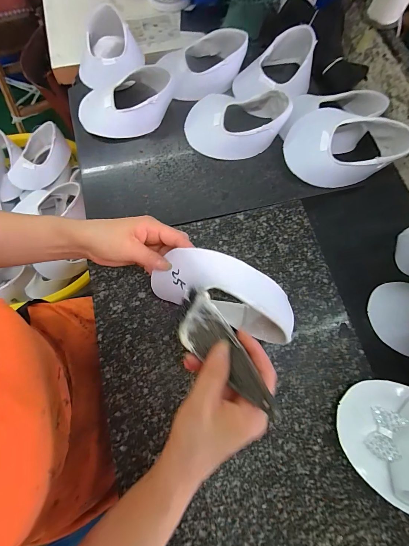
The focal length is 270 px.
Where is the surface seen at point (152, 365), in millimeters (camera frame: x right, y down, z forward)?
(-72, 121, 359)

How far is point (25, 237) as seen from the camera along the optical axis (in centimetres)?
31.3

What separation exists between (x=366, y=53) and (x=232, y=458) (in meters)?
0.67

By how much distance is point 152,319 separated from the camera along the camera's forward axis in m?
0.38

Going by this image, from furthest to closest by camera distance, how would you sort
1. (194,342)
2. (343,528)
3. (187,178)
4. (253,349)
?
(187,178) → (343,528) → (194,342) → (253,349)

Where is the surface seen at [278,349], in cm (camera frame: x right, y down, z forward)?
(9.6, 10.1, 37.8)

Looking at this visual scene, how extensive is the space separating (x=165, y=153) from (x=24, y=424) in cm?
41.8

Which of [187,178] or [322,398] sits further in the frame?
[187,178]

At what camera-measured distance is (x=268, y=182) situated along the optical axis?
45.6 cm

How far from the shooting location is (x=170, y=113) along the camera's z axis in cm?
48.8

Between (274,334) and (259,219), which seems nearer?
(274,334)

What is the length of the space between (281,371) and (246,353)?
0.499ft

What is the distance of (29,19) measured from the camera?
0.84 metres

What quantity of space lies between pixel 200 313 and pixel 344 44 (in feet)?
1.93

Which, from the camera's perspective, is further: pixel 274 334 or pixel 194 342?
pixel 274 334

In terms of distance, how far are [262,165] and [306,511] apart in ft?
1.55

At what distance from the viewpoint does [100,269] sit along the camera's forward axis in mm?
387

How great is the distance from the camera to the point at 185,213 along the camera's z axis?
427mm

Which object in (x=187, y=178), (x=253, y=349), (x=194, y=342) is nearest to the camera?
(x=253, y=349)

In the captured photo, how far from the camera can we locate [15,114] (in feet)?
3.69

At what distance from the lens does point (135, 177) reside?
0.44 m

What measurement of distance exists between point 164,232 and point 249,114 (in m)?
0.32

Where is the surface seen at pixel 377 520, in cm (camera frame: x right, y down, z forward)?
(19.2, 27.8, 33.2)
